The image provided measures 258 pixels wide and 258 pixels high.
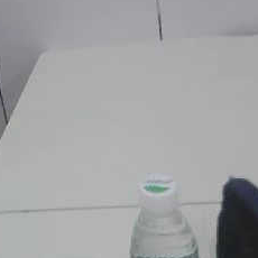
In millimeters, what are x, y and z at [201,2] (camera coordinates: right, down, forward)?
(156, -271, 1186)

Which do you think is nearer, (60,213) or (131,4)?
(60,213)

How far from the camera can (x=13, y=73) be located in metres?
1.29

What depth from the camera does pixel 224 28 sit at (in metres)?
1.22

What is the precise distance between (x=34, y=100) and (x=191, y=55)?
33.7 cm

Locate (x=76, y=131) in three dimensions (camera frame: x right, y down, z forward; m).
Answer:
(-0.086, 0.005, 0.910)

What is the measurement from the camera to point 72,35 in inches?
48.47

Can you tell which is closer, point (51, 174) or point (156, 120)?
point (51, 174)

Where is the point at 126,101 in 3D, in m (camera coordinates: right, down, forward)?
(-0.005, -0.049, 0.986)

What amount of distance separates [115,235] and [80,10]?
2.138 ft

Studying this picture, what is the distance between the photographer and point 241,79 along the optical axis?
1.02 meters

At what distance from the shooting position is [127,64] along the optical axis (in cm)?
112.8

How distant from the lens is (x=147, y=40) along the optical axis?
1235mm

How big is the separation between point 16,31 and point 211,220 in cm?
72.2

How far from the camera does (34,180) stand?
2.632 feet

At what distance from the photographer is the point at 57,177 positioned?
802 millimetres

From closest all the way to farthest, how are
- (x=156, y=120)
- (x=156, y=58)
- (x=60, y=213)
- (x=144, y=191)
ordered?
(x=144, y=191)
(x=60, y=213)
(x=156, y=120)
(x=156, y=58)

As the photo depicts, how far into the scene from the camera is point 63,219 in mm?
717

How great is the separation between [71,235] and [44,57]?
61.5 cm

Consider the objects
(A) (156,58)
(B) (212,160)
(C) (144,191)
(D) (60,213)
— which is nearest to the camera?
(C) (144,191)

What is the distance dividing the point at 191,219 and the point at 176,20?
0.62 metres

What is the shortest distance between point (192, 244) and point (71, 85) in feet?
2.07

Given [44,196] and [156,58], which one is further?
[156,58]
